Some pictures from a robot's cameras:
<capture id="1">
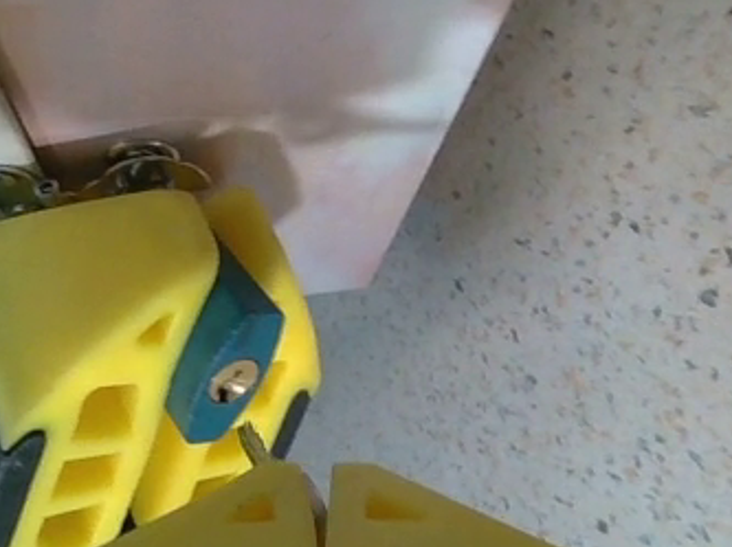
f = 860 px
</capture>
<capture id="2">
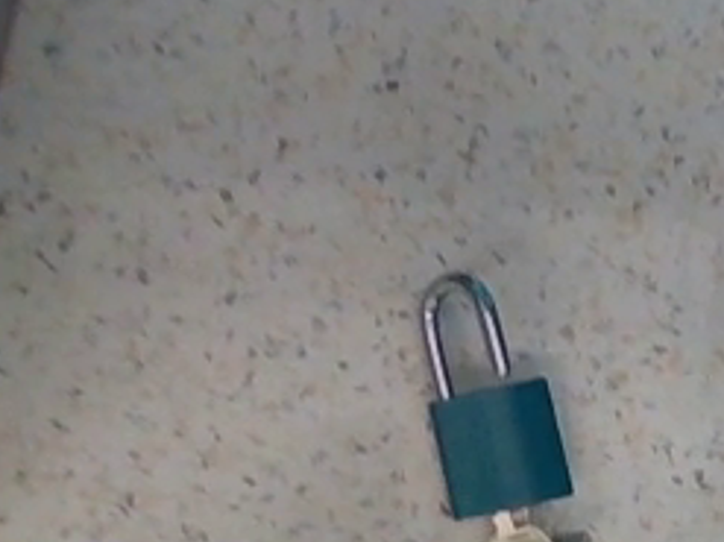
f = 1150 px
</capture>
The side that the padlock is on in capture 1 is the left.
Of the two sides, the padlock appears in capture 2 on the right.
